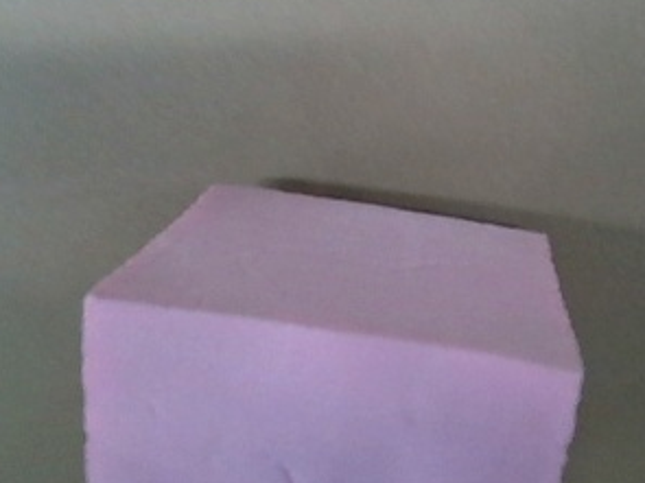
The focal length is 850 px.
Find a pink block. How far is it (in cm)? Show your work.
Position in the image: (335, 385)
Edges: (87, 425), (561, 473)
Apparent span = √((561 - 87)² + (473 - 425)²) = 476 px
Actual span ≈ 6.2 cm
Depth = focal length × actual span / apparent span = 850 × 6.2 / 476 = 11.1 cm
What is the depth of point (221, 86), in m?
0.17
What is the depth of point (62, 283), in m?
0.18
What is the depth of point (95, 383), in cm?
10.9
